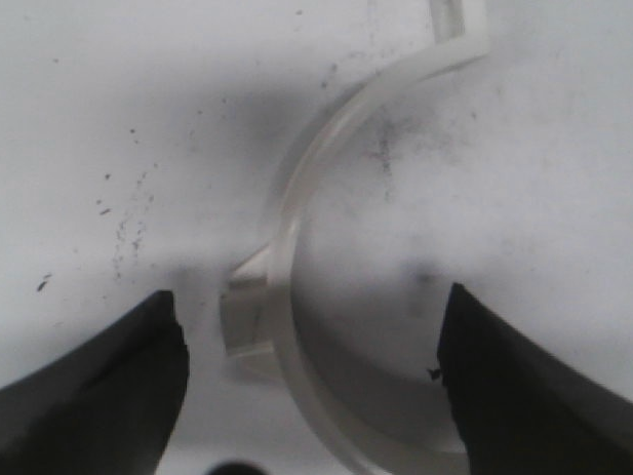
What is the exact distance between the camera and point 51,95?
5.09 inches

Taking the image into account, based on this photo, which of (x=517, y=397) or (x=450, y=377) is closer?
(x=517, y=397)

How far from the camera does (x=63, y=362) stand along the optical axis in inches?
3.32

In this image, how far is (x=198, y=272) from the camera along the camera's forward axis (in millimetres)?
138

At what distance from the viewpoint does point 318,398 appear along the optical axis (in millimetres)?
136

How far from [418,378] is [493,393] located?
5.4cm

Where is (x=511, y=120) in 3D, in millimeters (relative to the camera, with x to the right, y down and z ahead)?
(54, -33, 139)

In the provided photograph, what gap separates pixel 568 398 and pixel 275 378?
8.4cm

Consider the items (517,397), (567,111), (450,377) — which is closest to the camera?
(517,397)

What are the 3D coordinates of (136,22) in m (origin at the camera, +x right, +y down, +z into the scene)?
(-0.046, -0.055, 0.128)

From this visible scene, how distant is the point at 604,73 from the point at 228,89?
0.343 feet

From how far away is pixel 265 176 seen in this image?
0.447 ft

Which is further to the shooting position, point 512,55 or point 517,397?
point 512,55

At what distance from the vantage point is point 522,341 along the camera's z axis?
0.09 m

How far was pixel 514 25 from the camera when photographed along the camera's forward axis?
0.14 meters

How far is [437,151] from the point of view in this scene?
0.14 meters

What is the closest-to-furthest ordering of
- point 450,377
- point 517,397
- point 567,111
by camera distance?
point 517,397 < point 450,377 < point 567,111

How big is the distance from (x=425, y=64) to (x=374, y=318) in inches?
2.83

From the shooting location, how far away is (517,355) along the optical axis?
0.09 m

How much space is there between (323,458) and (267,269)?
5.8 centimetres

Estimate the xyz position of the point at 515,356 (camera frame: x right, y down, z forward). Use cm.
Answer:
(3.5, 2.1, 8.9)

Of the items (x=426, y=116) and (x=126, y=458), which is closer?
(x=126, y=458)
